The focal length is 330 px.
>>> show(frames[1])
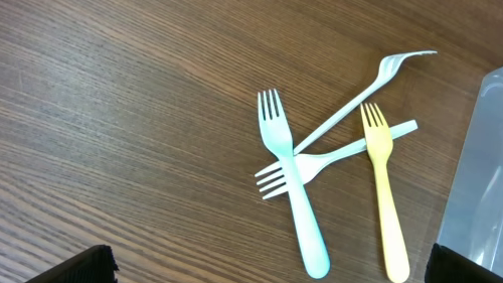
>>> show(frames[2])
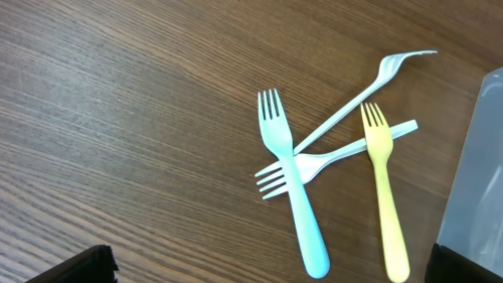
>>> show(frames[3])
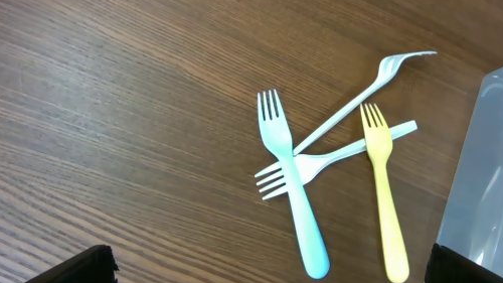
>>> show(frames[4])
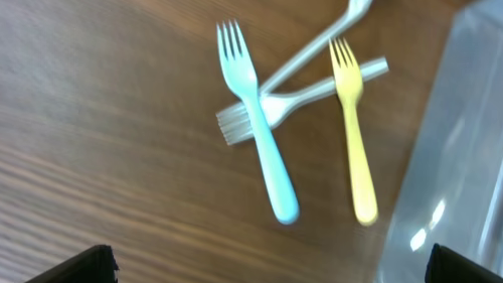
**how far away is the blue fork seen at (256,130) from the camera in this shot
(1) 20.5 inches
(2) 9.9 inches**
2

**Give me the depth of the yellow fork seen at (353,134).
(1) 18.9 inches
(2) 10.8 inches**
2

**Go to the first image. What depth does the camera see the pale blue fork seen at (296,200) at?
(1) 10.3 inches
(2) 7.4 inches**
1

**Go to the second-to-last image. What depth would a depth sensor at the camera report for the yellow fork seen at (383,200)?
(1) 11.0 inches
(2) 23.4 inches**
1

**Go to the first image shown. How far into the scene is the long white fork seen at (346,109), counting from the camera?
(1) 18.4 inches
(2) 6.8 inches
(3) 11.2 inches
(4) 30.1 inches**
3

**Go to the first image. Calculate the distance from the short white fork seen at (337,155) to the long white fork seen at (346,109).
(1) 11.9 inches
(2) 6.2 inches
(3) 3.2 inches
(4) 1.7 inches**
4

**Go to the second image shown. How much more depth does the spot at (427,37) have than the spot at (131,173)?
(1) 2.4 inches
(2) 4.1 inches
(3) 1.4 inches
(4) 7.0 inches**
1

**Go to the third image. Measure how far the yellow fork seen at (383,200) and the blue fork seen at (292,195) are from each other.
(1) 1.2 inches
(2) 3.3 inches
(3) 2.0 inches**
2

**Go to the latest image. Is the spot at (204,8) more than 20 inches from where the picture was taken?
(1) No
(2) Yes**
1

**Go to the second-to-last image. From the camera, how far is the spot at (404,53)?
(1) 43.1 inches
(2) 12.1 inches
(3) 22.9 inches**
2

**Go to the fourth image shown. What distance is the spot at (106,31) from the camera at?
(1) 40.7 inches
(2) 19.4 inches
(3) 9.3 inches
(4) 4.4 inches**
3

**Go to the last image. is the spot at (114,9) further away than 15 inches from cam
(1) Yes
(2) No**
2

